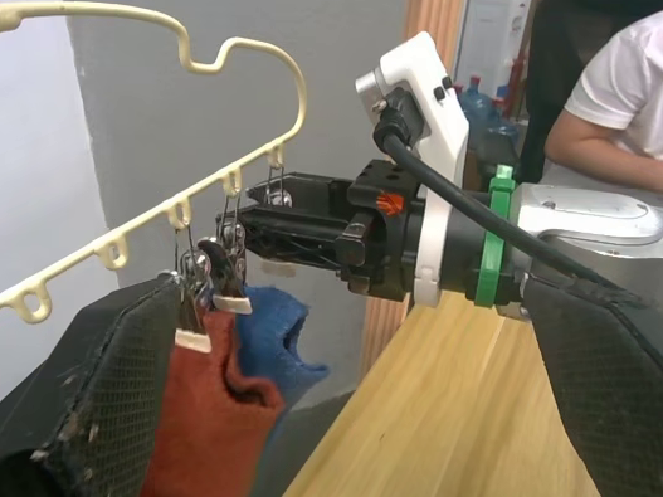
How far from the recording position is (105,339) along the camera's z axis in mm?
69

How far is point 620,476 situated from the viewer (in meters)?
0.074

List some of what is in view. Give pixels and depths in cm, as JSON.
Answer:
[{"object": "white shirt", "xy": [632, 73], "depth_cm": 90.4}]

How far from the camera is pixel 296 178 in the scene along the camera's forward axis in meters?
0.243

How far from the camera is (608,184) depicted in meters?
0.958

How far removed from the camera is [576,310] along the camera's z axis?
0.284 ft

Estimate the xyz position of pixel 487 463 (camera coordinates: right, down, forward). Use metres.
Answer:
(0.125, 0.173, 0.399)

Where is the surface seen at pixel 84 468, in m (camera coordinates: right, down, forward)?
(-0.031, 0.027, 0.060)

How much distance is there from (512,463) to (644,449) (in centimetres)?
37.6

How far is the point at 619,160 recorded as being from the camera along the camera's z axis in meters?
0.933

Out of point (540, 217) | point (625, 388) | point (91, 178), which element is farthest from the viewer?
point (91, 178)

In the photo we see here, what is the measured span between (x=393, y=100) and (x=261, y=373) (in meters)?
0.130

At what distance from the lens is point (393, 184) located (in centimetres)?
22.0

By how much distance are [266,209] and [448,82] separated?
100 mm

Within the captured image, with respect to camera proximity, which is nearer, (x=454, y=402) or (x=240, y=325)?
(x=240, y=325)

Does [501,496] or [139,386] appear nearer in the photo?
[139,386]

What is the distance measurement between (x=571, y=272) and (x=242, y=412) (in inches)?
5.76

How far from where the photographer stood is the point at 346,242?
21.5 cm
